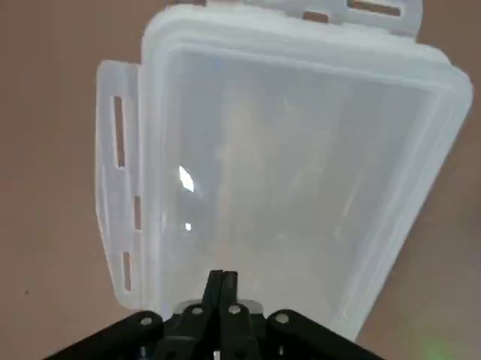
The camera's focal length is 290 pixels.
Could you tell me the width of the lid @ 294,138 in inches? 9.3 inches.
Depth estimate for the lid @ 294,138, please. Use inches. 9.3 inches.
